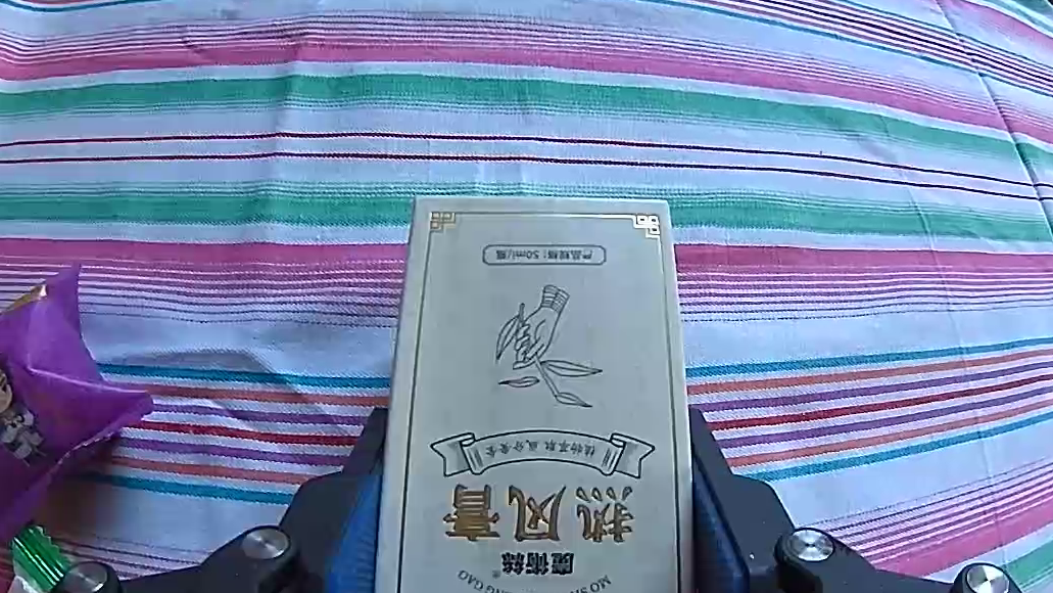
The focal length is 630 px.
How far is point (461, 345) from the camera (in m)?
0.108
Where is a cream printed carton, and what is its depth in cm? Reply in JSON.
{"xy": [538, 463], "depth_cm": 9.7}
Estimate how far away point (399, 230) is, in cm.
17.2
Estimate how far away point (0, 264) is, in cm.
14.4
